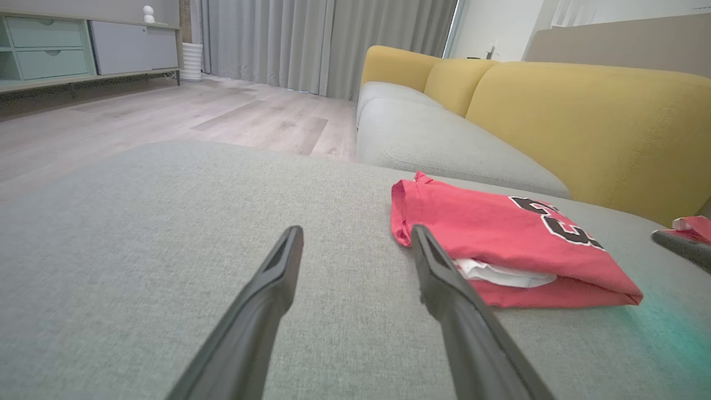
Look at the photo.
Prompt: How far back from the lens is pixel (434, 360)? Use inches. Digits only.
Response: 7.0

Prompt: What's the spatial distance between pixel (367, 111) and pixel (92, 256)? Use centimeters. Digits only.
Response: 129.1

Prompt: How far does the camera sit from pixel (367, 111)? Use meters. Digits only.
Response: 1.346

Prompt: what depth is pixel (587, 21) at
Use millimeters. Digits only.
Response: 1465

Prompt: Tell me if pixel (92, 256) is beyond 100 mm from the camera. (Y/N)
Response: Y

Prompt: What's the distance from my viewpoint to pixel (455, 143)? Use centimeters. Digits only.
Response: 78.0

